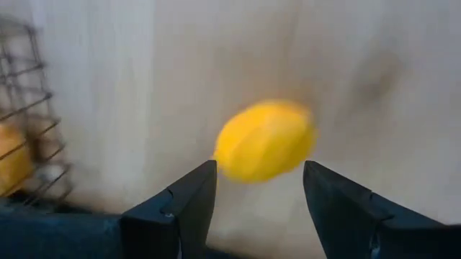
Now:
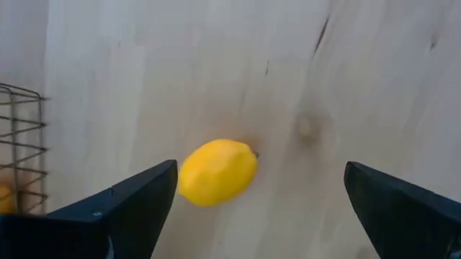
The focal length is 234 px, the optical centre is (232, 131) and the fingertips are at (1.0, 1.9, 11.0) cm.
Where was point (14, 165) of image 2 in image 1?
[23, 111]
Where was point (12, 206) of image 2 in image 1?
[32, 154]
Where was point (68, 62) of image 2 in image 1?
out of view
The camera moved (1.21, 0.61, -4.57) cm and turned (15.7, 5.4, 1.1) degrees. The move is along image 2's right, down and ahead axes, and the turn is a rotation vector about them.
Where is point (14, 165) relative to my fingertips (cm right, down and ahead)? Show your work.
In image 1: (23, 111)
Lens distortion: small
Corrected for the turn = (23, 111) rotated by (-15.7, -5.4, -1.1) degrees = (-24, 182)
Shift in x = -24 - 14 = -38 px
Pixels from centre = -24 - 232 = -256 px
Depth = (focal length · move right - pixels from centre · move ahead) / shift = (234 · 1.21 - (-256) · (-4.57)) / (-38) = (283.14 - 1169.92) / (-38) = -886.78 / (-38) = 23.3 cm
Right of the camera ≈ -22.1 cm
Down from the camera ≈ 3.4 cm
From the fingertips = (right, down, depth) - fingertips = (-22.1, 3.4, 23.3) - (1.0, 1.9, 11.0) = (-23.1, 1.5, 12.3) cm
Between the fingers? no
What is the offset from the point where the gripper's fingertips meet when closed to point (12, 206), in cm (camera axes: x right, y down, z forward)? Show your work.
In image 1: (32, 154)
Lens distortion: small
Corrected for the turn = (32, 154) rotated by (-15.7, -5.4, -1.1) degrees = (-26, 233)
Shift in x = -26 - 12 = -38 px
Pixels from centre = -26 - 232 = -258 px
Depth = (focal length · move right - pixels from centre · move ahead) / shift = (234 · 1.21 - (-258) · (-4.57)) / (-38) = (283.14 - 1179.06) / (-38) = -895.92 / (-38) = 23.6 cm
Right of the camera ≈ -22.5 cm
Down from the camera ≈ 7.7 cm
From the fingertips = (right, down, depth) - fingertips = (-22.5, 7.7, 23.6) - (1.0, 1.9, 11.0) = (-23.5, 5.8, 12.6) cm
Between the fingers? no
